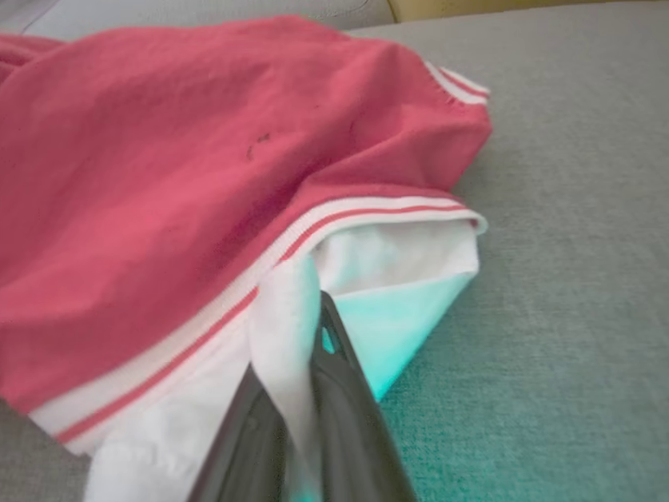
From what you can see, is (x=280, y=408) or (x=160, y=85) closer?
(x=280, y=408)

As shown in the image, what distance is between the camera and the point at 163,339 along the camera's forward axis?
0.388 feet

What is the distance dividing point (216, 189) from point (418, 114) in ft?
0.265

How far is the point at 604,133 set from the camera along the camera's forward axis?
0.190 m

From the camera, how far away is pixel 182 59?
0.484 feet

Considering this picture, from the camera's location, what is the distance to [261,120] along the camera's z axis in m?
0.143

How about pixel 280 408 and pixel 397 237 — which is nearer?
pixel 280 408

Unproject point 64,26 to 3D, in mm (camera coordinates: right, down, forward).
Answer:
(-364, -305, 507)

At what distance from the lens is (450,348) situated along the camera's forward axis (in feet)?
0.414

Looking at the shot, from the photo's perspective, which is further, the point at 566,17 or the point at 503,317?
the point at 566,17

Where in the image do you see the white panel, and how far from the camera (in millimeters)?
[283,313], 82 millimeters

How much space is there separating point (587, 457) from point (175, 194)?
0.146 meters

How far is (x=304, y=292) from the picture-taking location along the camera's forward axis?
0.086 m

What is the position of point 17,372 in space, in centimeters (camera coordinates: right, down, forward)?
(-9.6, 3.7, 10.7)

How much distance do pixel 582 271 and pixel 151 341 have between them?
146mm

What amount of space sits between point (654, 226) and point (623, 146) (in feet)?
0.161

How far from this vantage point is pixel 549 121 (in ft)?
0.656

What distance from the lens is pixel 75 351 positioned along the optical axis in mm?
110
